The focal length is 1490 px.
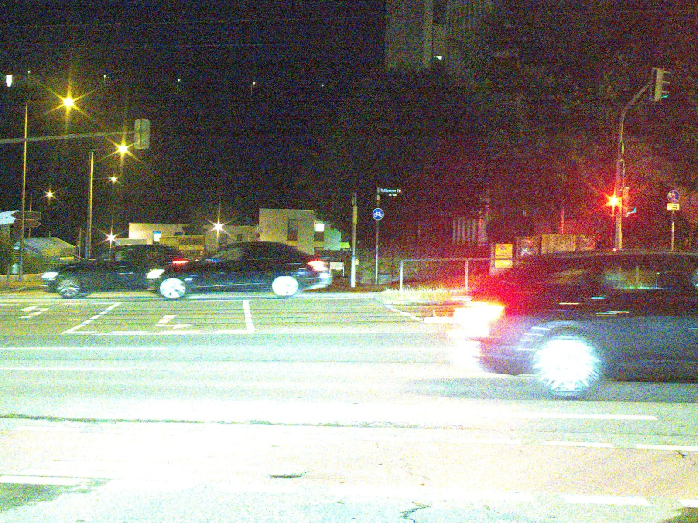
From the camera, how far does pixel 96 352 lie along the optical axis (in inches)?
779

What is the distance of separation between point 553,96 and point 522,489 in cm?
4358

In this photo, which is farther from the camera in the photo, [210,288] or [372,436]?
[210,288]

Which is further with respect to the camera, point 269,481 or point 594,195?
point 594,195

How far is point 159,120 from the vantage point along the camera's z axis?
2075 inches

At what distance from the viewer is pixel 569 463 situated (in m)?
10.8

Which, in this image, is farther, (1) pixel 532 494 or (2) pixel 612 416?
(2) pixel 612 416

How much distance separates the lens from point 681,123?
178ft

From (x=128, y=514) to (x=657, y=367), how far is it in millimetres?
7451

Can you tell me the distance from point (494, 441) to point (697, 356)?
3504mm

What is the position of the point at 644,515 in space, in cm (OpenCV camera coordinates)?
(174, 148, 881)

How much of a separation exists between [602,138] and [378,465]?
42582mm

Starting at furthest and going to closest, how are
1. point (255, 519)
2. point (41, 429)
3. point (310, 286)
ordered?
point (310, 286)
point (41, 429)
point (255, 519)

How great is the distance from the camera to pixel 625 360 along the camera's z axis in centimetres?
1450

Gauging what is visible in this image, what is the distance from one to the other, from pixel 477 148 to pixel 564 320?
146 feet

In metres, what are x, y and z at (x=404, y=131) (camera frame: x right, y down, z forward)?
(2.15, -5.05, 58.30)

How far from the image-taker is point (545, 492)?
947cm

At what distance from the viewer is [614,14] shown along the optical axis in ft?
171

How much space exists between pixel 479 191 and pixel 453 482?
1934 inches

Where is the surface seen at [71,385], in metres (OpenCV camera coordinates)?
(-2.89, 1.28, 15.56)

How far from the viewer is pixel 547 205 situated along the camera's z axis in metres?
51.2

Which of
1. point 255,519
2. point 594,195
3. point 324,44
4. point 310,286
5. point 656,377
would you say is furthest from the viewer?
point 594,195

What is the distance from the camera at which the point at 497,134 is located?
59.3m
